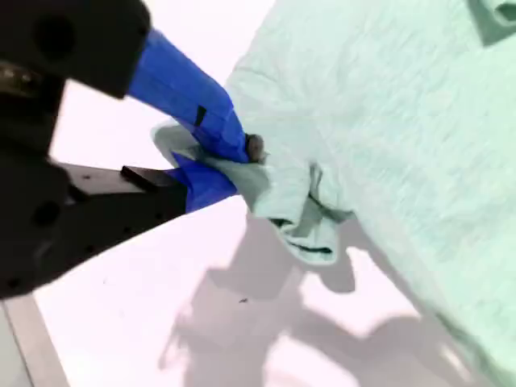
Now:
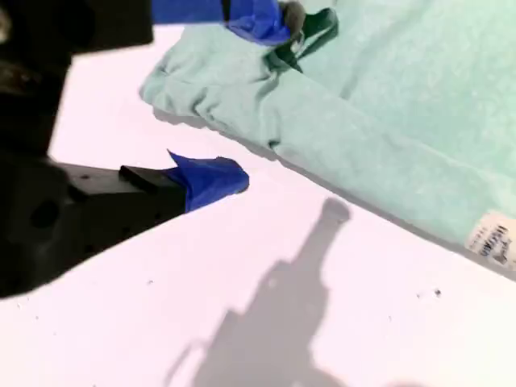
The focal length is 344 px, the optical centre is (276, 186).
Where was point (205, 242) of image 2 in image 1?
[343, 295]
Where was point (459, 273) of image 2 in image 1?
out of view
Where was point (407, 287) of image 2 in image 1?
out of view
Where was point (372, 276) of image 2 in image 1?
out of view
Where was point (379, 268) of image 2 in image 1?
out of view
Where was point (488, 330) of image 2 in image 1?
out of view
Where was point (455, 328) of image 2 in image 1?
out of view
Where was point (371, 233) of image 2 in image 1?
out of view
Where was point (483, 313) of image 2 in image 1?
out of view
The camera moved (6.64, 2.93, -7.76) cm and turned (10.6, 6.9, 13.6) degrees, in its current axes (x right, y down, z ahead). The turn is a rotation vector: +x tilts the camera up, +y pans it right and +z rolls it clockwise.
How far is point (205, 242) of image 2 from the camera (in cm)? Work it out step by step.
Same point in image 1: (343, 295)
Lens distortion: too large to triangulate
Depth by eye ≈ 20.7 cm
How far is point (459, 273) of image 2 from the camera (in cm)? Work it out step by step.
Same point in image 1: out of view, so can't triangulate
Depth by eye ≈ 14.1 cm
